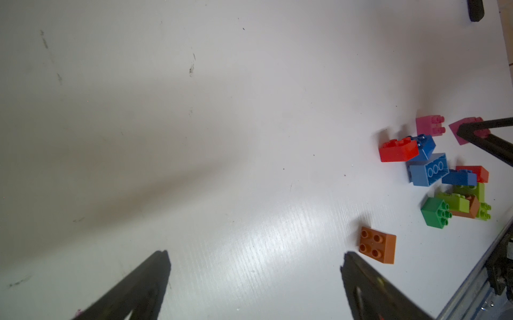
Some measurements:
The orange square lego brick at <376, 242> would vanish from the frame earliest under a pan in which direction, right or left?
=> left
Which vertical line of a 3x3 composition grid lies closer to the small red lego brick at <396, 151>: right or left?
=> right
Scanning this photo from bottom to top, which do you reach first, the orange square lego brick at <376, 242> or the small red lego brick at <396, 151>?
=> the orange square lego brick
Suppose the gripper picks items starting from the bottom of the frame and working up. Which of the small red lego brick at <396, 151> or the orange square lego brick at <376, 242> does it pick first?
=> the orange square lego brick
